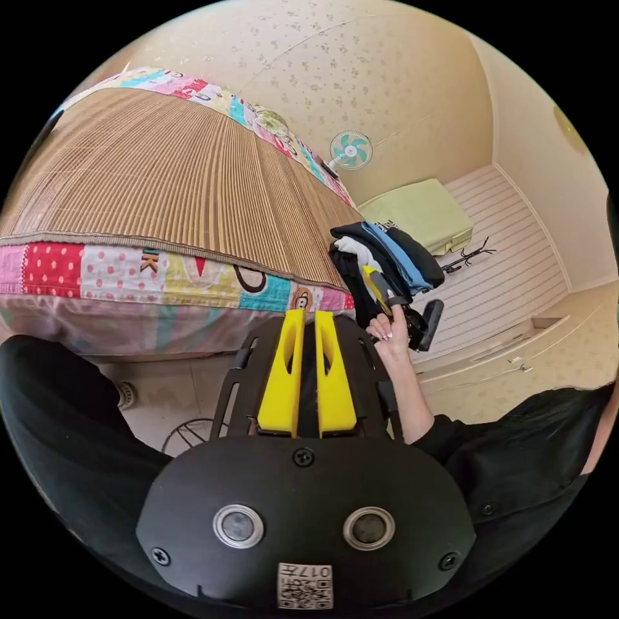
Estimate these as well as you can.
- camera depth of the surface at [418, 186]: 164.2 centimetres
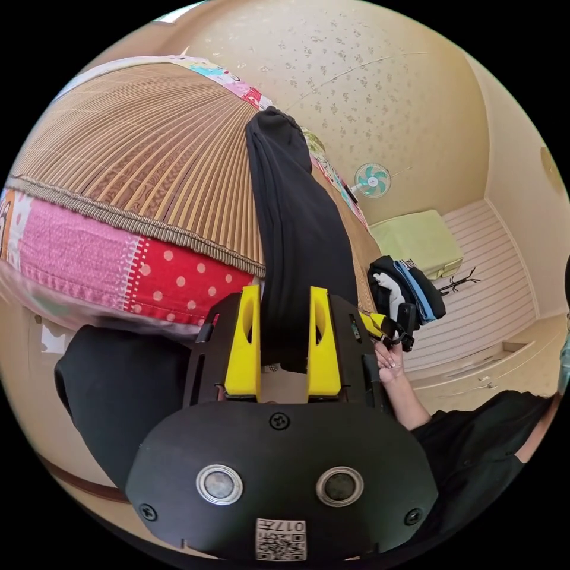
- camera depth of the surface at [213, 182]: 15.6 centimetres
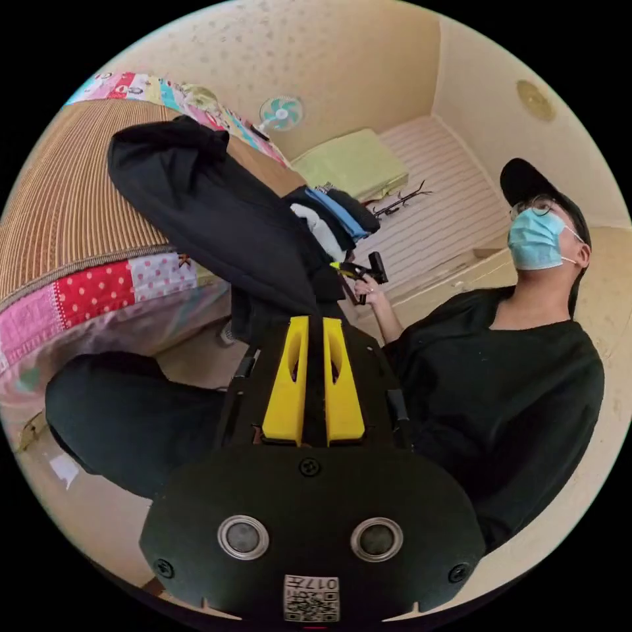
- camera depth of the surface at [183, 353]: 71.3 centimetres
